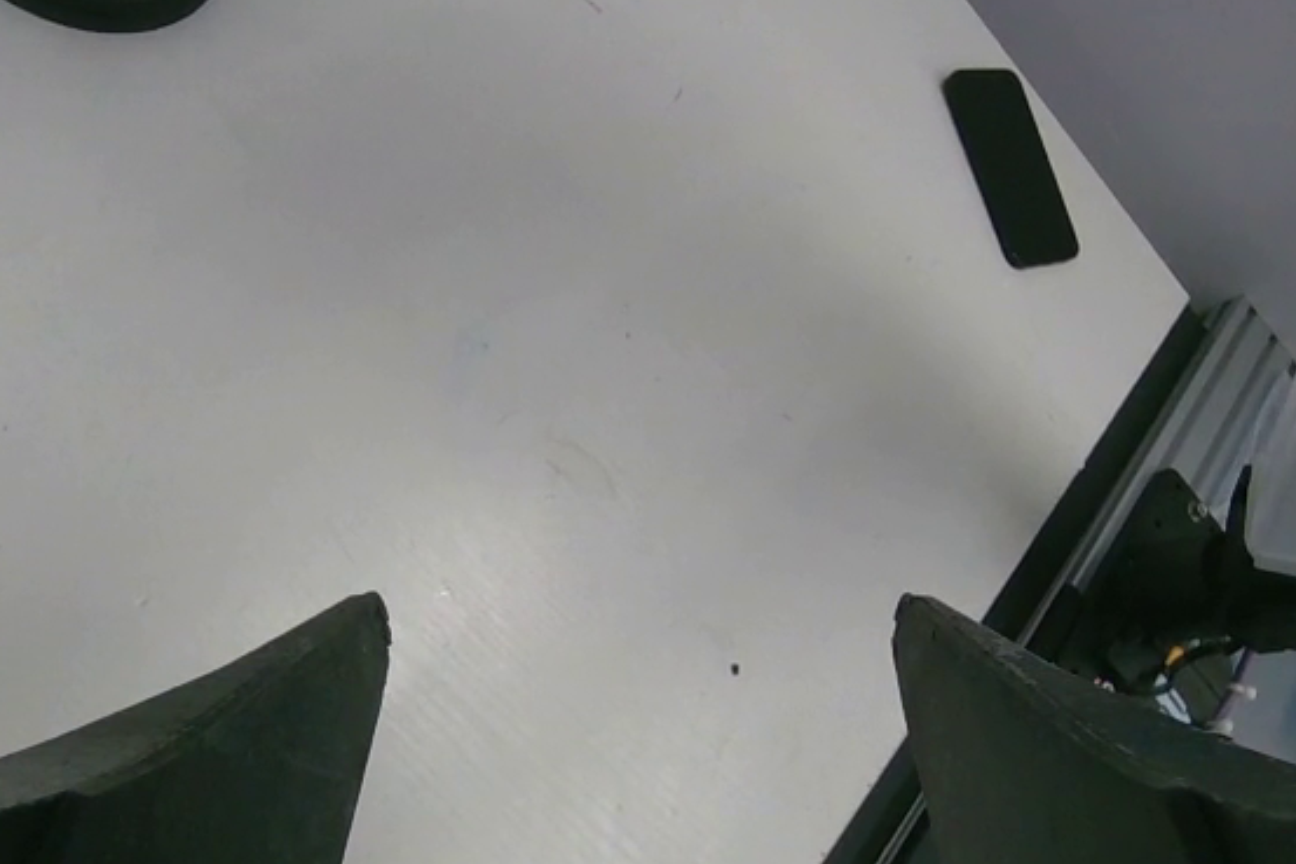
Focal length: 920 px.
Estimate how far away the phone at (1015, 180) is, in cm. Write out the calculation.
Physical size ≈ 14.7 cm
Opposite edges: (975, 69), (1046, 263)
Size in pixels = √((1046 − 975)² + (263 − 69)²) = 207 px
Depth = focal length × physical size ÷ size in pixels = 920 × 14.7 ÷ 207 = 65.3 cm
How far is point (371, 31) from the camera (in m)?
0.448
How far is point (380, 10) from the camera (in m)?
0.453
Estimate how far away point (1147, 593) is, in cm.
56.0
